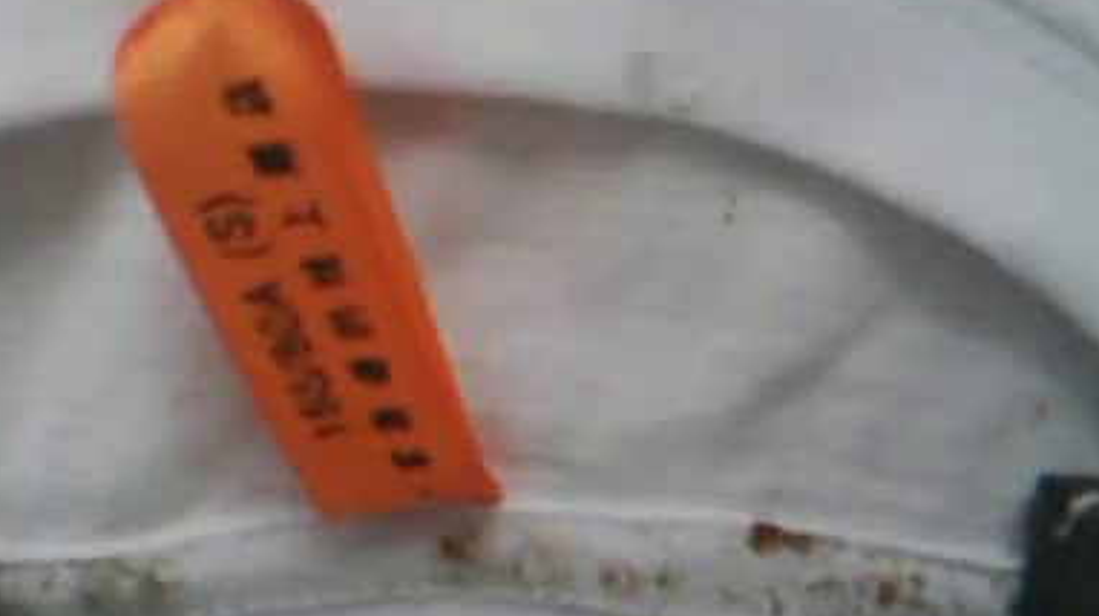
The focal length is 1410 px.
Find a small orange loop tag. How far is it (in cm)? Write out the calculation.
Location: (243, 125)
Endpoints: (203, 294), (395, 217)
Size in the image = √((395 - 203)² + (294 - 217)²) = 207 px
True size ≈ 1.4 cm
Depth = focal length × true size / size in the image = 1410 × 1.4 / 207 = 9.5 cm
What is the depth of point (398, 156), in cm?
10.9
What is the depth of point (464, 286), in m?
0.114
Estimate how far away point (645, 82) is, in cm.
10.8
